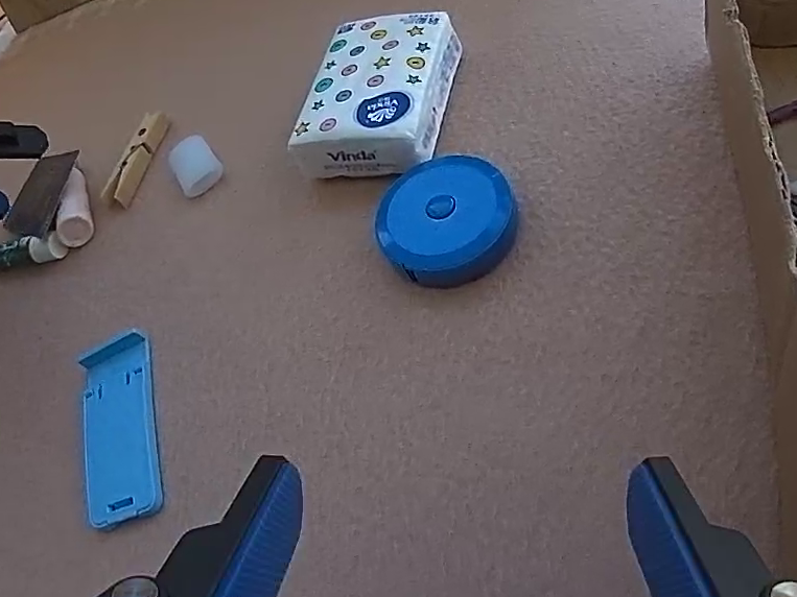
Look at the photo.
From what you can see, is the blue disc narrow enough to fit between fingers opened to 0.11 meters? Yes.
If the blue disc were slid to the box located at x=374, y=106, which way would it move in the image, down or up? Up.
